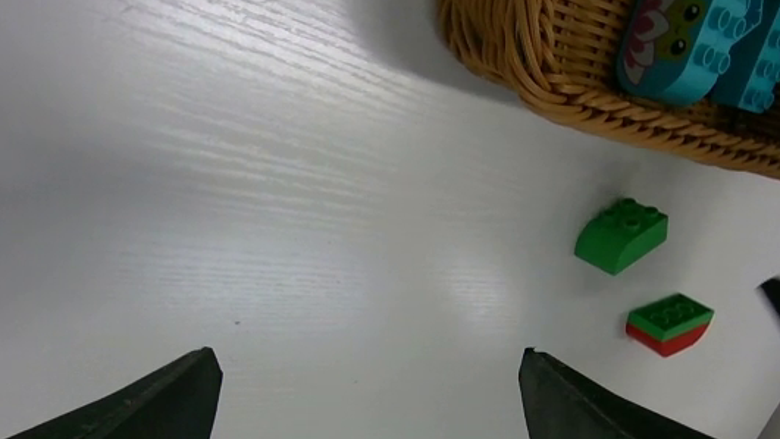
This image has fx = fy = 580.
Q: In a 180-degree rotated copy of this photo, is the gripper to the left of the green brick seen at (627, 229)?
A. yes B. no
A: B
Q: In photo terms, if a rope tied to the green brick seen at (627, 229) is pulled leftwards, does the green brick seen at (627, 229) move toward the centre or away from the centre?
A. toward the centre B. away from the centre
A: A
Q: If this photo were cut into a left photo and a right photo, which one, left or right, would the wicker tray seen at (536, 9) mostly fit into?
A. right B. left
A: A
